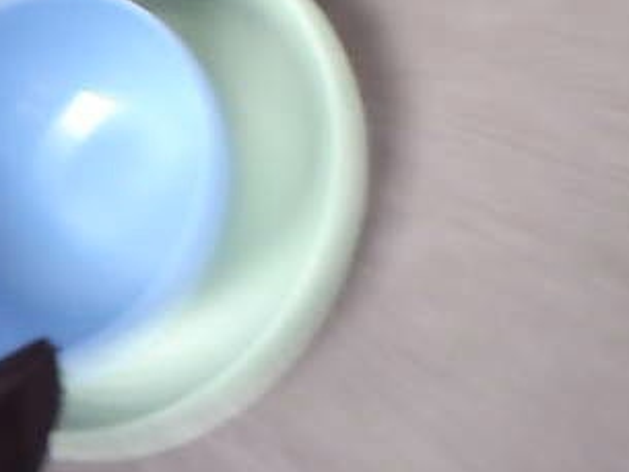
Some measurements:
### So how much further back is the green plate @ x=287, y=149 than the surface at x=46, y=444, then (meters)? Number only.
0.214

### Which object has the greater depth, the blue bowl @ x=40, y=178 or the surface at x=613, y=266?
blue bowl @ x=40, y=178

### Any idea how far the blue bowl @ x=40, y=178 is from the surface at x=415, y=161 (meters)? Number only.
0.144

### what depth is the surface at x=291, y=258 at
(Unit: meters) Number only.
0.338

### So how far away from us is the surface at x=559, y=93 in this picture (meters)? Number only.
0.318

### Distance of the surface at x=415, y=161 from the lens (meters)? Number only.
0.333

